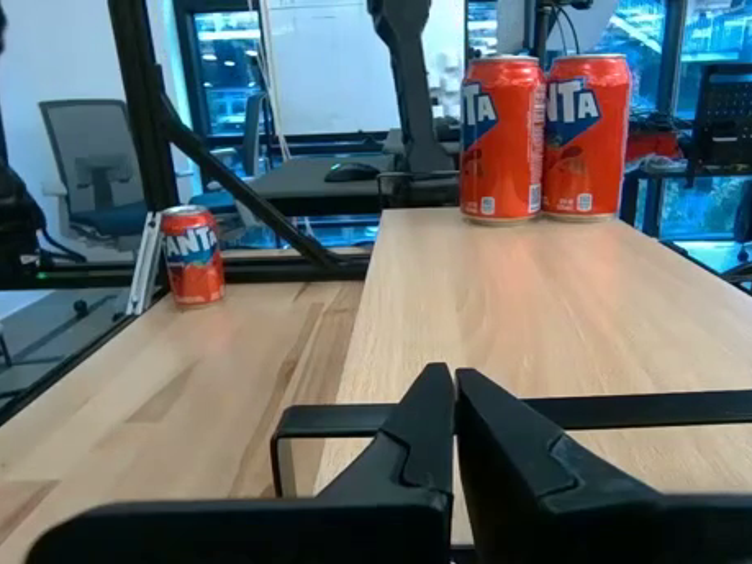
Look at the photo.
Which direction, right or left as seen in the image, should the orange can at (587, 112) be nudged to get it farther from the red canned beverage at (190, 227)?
Right.
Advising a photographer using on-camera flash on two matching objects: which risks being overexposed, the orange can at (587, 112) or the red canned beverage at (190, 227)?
The orange can.
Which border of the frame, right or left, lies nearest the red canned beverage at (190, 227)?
Left.
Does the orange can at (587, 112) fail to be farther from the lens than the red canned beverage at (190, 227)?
Yes.
